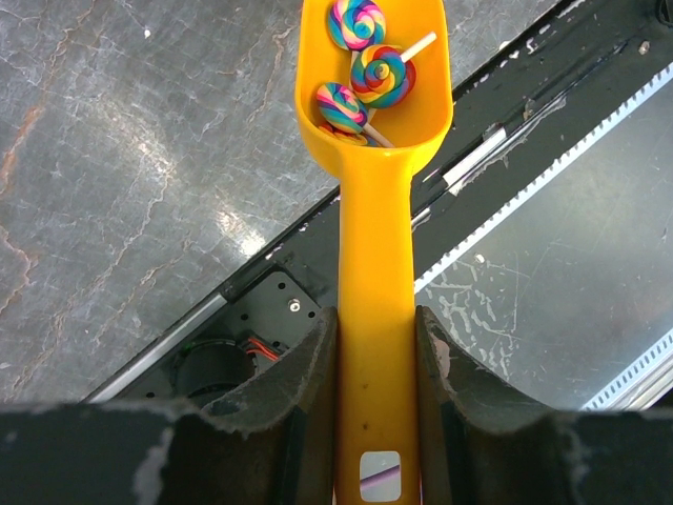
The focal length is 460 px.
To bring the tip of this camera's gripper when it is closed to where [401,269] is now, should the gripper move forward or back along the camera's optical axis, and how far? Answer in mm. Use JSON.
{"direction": "back", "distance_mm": 18}

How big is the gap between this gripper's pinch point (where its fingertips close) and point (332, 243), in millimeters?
241

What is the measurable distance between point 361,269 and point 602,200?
42.8cm

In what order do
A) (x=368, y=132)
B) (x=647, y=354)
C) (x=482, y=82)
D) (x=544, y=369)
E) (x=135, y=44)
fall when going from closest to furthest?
(x=368, y=132)
(x=135, y=44)
(x=482, y=82)
(x=544, y=369)
(x=647, y=354)

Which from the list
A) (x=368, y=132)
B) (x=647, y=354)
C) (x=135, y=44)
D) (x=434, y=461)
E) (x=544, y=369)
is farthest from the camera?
(x=647, y=354)

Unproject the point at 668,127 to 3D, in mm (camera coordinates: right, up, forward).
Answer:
(349, 132, 442)

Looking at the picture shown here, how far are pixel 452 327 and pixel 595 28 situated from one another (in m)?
0.307

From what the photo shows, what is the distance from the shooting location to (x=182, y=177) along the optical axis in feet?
1.105

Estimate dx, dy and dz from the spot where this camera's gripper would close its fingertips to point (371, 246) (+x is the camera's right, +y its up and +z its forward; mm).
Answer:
(-3, 21, -14)

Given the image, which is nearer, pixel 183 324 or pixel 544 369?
pixel 183 324

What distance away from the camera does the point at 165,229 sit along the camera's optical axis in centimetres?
34.9

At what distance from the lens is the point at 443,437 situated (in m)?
0.066

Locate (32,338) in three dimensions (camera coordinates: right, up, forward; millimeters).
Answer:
(-221, -63, 354)

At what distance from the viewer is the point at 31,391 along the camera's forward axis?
370 millimetres

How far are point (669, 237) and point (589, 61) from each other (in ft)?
0.858

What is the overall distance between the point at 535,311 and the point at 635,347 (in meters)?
0.209

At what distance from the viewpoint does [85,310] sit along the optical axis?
0.357m

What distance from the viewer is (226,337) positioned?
385 millimetres

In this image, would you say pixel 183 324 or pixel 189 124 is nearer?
pixel 189 124

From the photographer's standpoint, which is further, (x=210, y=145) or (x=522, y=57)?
(x=522, y=57)

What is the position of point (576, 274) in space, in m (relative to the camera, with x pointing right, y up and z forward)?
(0.270, -0.024, 0.485)

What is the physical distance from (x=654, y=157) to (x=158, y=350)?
522 millimetres

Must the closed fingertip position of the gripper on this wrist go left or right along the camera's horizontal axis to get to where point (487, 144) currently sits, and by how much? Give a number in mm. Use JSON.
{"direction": "right", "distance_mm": 120}

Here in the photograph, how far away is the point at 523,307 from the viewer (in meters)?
0.481

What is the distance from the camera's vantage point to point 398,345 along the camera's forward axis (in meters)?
0.121

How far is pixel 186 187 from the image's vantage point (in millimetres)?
341
